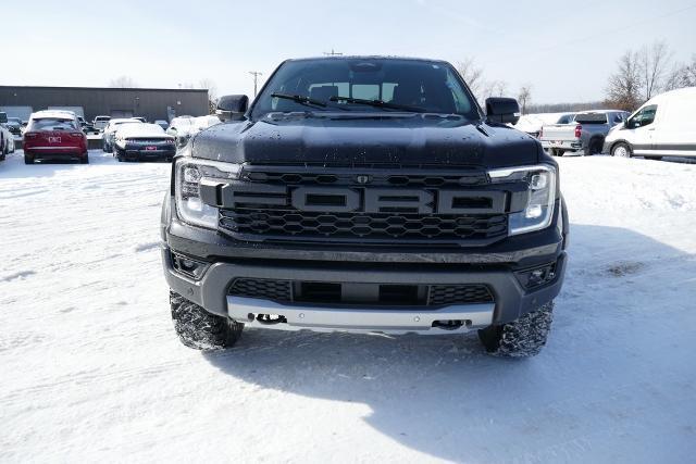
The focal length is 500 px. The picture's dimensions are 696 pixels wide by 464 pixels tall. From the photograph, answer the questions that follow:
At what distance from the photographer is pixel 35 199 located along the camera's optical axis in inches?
299

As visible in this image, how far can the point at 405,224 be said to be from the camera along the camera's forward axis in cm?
218

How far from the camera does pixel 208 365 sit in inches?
105

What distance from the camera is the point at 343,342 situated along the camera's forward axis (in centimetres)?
295

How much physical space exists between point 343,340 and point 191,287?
104cm

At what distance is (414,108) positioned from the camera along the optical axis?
3.26 metres

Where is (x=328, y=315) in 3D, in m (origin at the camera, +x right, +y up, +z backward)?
(-0.08, -0.36, -2.15)

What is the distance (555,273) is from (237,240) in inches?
59.1

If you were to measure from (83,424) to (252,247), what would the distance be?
107 cm

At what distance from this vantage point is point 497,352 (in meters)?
2.73

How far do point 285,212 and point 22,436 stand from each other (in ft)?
4.74

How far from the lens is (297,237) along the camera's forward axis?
7.16 feet

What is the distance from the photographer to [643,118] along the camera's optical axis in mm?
14039

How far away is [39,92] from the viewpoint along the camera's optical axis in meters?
58.6

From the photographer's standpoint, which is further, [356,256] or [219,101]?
[219,101]

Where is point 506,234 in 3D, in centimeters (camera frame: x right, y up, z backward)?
(71, -1, -221)

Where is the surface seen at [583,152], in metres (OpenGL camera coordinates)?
(8.67, 2.92, -18.25)

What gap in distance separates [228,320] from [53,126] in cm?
1353

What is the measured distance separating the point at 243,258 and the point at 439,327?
930mm

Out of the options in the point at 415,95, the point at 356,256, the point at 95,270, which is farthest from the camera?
the point at 95,270

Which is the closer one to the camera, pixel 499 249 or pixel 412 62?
pixel 499 249

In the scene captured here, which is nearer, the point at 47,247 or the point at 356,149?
the point at 356,149

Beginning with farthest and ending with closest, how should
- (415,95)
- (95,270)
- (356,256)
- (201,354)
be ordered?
(95,270), (415,95), (201,354), (356,256)
